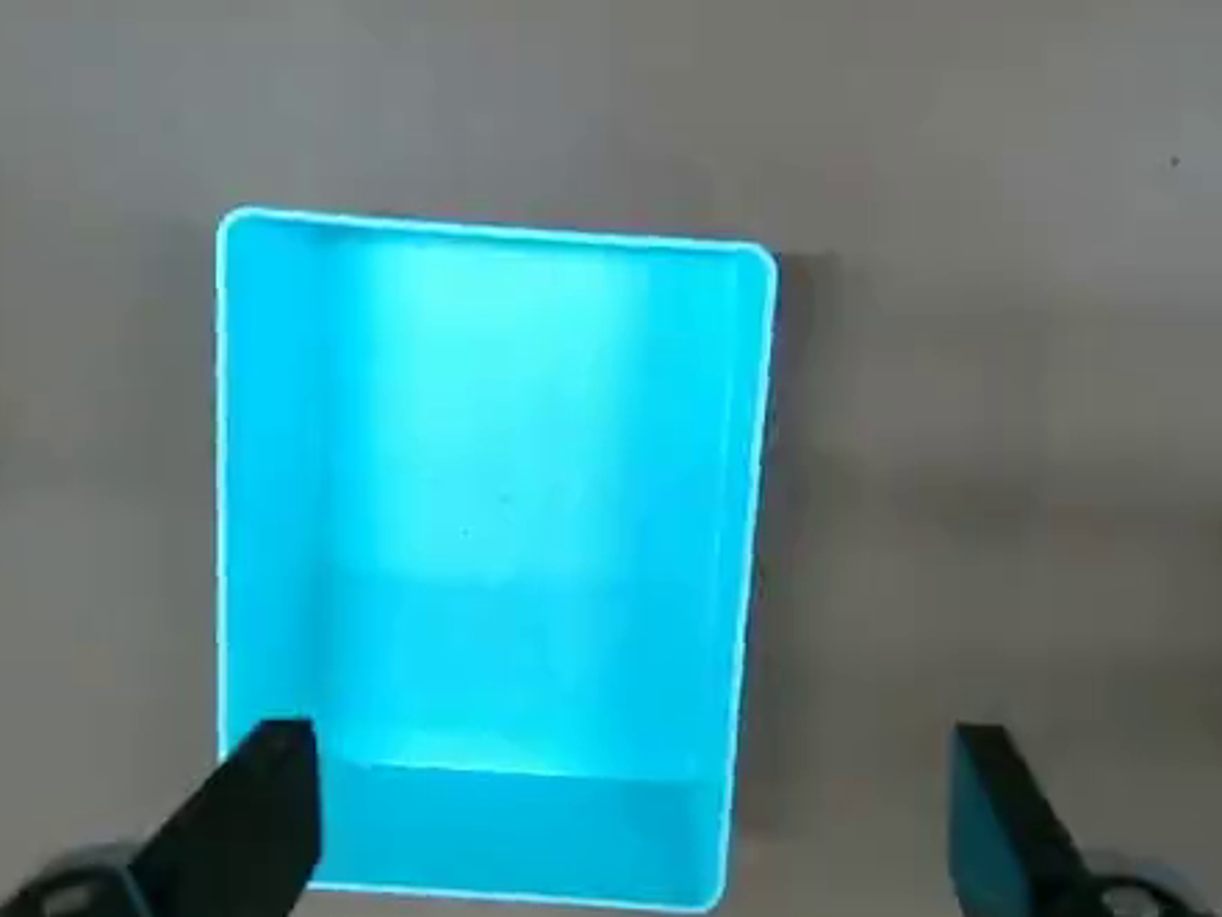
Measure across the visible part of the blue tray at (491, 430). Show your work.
Physical size ~ 33.3 cm
Edges: (451, 893), (499, 227)
Size in the image = sqrt((499 - 451)**2 + (893 - 227)**2) = 668 px
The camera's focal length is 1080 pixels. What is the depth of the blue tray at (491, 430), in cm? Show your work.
Distance from the camera = focal length * physical size / size in the image = 1080 * 33.3 / 668 = 53.8 cm
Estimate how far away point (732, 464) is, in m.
0.546
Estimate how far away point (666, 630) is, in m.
0.596
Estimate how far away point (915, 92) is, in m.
0.550
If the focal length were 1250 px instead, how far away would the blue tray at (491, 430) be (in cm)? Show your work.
Distance from the camera = focal length * physical size / size in the image = 1250 * 33.3 / 668 = 62.3 cm
